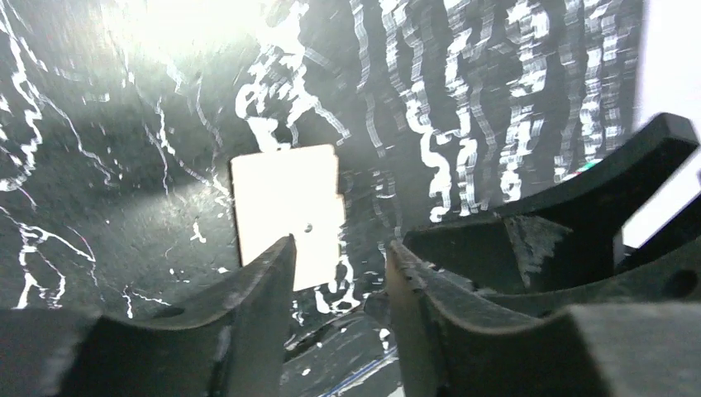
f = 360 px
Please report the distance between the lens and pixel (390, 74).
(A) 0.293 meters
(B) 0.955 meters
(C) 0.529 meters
(A)
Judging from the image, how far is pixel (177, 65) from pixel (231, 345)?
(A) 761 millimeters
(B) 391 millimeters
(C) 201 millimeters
(C)
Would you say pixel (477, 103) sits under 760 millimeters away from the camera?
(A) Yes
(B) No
(A)
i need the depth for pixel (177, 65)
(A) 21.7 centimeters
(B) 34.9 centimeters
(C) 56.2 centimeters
(A)
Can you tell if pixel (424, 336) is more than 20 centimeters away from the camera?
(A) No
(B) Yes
(A)
